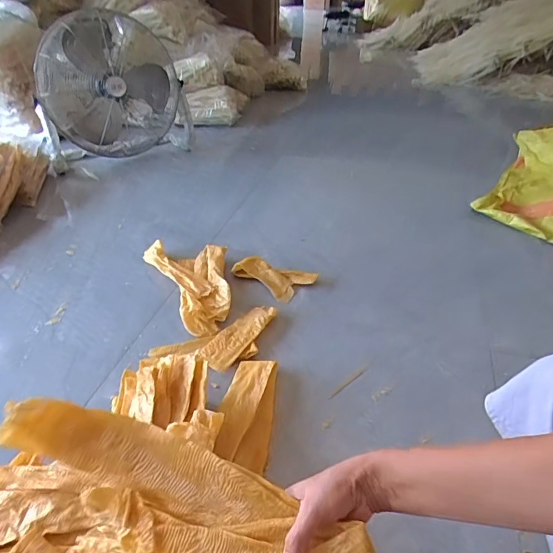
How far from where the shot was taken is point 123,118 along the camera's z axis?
1.94 meters

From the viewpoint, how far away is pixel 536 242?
133.0cm

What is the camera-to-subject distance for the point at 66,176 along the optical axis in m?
1.77

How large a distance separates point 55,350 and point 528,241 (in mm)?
1307

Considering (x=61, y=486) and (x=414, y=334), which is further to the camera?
(x=414, y=334)

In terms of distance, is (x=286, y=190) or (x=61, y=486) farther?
(x=286, y=190)

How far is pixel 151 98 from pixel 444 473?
1.85 meters

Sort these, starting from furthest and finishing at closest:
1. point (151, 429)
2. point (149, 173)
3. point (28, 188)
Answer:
point (149, 173) → point (28, 188) → point (151, 429)

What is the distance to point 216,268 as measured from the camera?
116.8 centimetres

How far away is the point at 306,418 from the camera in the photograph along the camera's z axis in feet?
2.79

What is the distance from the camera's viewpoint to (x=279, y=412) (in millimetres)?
851

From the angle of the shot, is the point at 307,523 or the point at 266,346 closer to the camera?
the point at 307,523

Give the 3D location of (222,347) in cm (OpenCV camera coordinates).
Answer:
(-11.6, 15.3, 97.2)

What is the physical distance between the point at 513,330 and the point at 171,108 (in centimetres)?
168.1

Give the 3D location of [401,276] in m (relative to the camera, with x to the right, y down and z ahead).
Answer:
(0.333, -0.001, 1.206)

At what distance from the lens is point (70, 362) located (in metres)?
0.97

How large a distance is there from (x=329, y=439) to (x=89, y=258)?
2.786 feet

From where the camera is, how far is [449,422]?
2.782 ft

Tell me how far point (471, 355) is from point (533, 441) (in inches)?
25.90

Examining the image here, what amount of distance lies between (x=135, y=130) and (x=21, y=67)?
0.51 meters

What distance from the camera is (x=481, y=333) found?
3.689 feet

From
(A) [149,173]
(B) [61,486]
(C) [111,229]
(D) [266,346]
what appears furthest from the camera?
(A) [149,173]

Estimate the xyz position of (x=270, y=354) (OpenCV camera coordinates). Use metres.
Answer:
(-0.013, 0.168, 0.979)
